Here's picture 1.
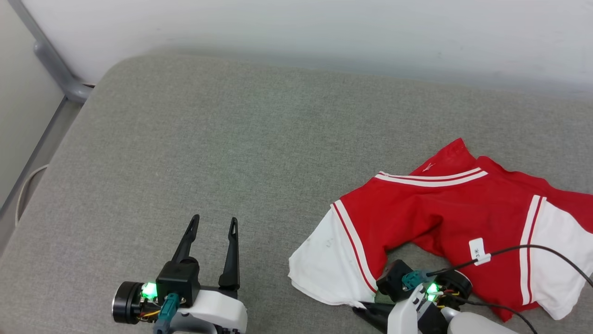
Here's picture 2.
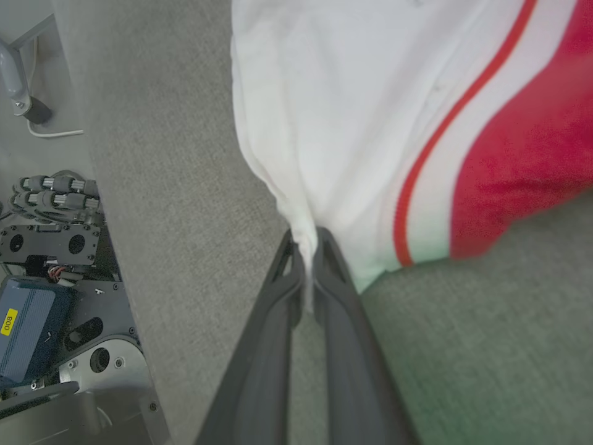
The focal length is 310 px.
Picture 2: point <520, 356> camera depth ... 7.8 cm
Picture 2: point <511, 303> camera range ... 8.2 cm
